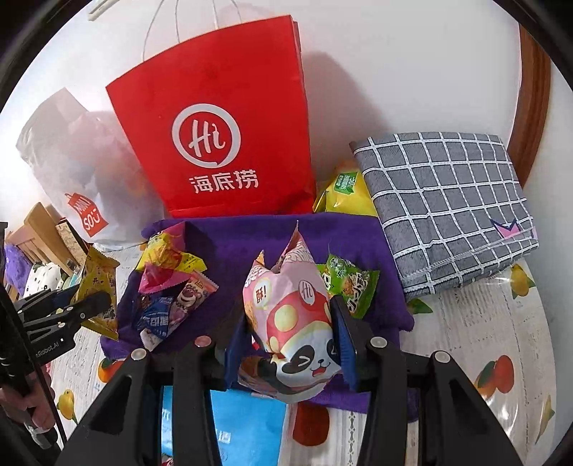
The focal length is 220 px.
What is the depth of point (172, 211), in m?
0.310
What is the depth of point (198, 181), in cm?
26.3
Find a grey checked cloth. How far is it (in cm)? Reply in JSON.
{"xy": [456, 220], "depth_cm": 23.9}
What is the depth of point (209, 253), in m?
0.304
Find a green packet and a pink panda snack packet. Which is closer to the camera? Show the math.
Green packet: at (343, 279), depth: about 20.3 cm
Pink panda snack packet: at (287, 311), depth: about 8.9 cm
Comparison: 8.9 < 20.3
Closer to the camera: pink panda snack packet
